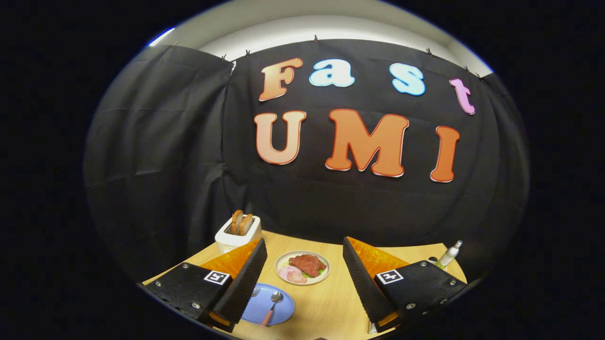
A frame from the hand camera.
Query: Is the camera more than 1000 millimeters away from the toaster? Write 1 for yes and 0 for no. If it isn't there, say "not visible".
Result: 0
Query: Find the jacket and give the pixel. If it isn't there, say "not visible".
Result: not visible
